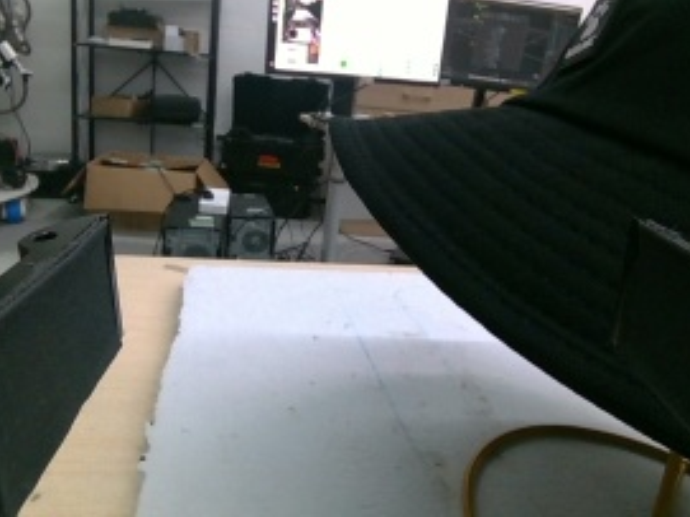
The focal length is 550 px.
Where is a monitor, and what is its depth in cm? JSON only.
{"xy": [357, 14], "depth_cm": 181.6}
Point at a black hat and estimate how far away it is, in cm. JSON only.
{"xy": [681, 128], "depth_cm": 15.1}
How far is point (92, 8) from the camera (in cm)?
306.7
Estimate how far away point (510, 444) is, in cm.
30.5
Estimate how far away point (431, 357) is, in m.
0.39
